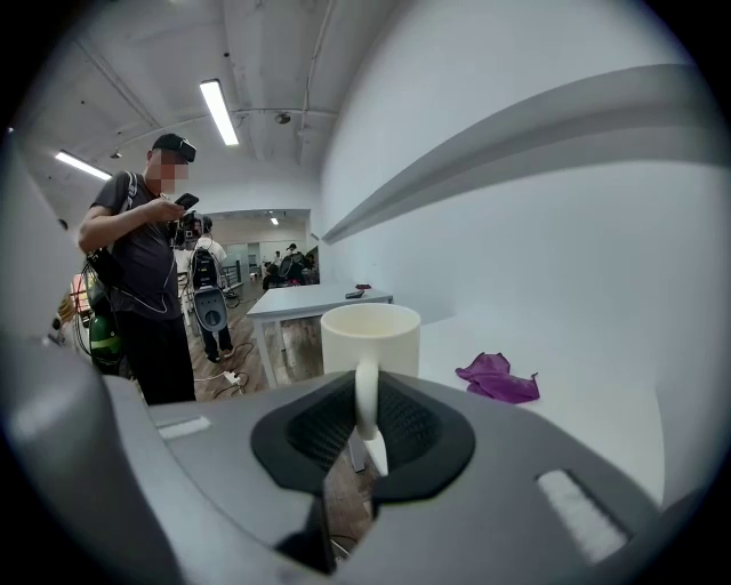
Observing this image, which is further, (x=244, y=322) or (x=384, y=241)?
(x=244, y=322)

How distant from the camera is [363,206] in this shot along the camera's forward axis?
1349mm

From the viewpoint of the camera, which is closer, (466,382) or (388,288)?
(466,382)

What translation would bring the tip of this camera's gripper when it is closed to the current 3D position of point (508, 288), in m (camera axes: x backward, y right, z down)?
(-0.403, 0.499, -0.047)

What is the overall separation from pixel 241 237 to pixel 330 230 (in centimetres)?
340.7

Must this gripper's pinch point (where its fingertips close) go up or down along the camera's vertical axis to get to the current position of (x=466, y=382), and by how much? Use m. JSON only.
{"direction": "down", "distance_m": 0.165}

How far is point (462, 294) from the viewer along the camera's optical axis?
2.329 ft

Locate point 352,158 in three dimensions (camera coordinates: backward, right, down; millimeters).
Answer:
(-1393, -156, -1205)

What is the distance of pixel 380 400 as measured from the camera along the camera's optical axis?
9.6cm

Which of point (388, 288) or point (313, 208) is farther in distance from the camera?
point (313, 208)

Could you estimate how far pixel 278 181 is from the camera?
291.1 centimetres

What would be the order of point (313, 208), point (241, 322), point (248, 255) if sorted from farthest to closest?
point (248, 255) > point (313, 208) > point (241, 322)

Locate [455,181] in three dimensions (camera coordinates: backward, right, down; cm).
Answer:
(-65.6, 38.6, -47.5)

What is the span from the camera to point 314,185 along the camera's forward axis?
3190mm

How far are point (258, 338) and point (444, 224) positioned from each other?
125.3 cm

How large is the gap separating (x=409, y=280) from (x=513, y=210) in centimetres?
69.2

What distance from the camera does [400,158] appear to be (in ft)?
2.50

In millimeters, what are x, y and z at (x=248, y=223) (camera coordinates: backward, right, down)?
(-4009, -3307, -1742)

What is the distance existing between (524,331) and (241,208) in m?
4.19

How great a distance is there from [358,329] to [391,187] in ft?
3.46

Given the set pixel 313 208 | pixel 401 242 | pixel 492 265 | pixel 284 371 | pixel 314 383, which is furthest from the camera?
pixel 313 208

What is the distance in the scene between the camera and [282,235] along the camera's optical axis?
433.4 cm

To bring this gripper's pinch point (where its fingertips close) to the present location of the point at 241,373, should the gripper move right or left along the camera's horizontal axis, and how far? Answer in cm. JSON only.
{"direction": "left", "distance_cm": 128.2}

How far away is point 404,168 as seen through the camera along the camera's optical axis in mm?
740

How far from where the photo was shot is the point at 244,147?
2.30 m

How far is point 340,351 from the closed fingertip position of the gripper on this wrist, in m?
0.02

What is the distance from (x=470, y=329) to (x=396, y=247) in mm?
742
